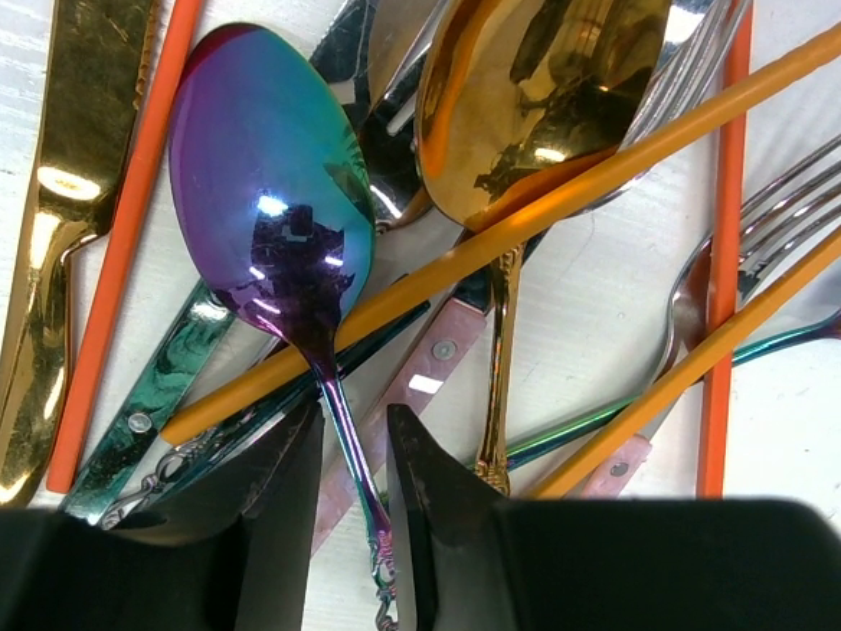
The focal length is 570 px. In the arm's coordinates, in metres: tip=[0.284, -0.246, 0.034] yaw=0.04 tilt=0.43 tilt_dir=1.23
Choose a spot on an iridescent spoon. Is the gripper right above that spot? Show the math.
Iridescent spoon: pixel (267, 166)
Going straight down, the gripper lands at: (353, 412)
Gap right in the image ≈ -0.017 m
Gap up in the image ≈ 0.065 m
Image right, in the arm's axes = (cos(yaw), sin(yaw)) = (cos(0.04), sin(0.04)) = (0.999, 0.040)
Image up, in the arm's axes = (-sin(yaw), cos(yaw)) = (-0.040, 0.999)
Move = gap right × image right + gap up × image up = -0.017 × (0.999, 0.040) + 0.065 × (-0.040, 0.999) = (-0.020, 0.064) m
Goal = tip + move = (0.284, -0.246) + (-0.020, 0.064) = (0.264, -0.182) m
Length of the move = √((-0.020)² + 0.064²) = 0.067 m
Lined up (within 0.02 m)? 0.067 ≥ 0.02, so no
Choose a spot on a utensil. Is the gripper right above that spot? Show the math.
Utensil: pixel (102, 30)
Going straight down, the gripper lands at: (353, 412)
Gap right in the image ≈ -0.048 m
Gap up in the image ≈ 0.089 m
Image right, in the arm's axes = (cos(yaw), sin(yaw)) = (cos(0.04), sin(0.04)) = (0.999, 0.040)
Image up, in the arm's axes = (-sin(yaw), cos(yaw)) = (-0.040, 0.999)
Move = gap right × image right + gap up × image up = -0.048 × (0.999, 0.040) + 0.089 × (-0.040, 0.999) = (-0.052, 0.087) m
Goal = tip + move = (0.284, -0.246) + (-0.052, 0.087) = (0.232, -0.159) m
Length of the move = √((-0.052)² + 0.087²) = 0.101 m
Lined up (within 0.02 m)? 0.101 ≥ 0.02, so no
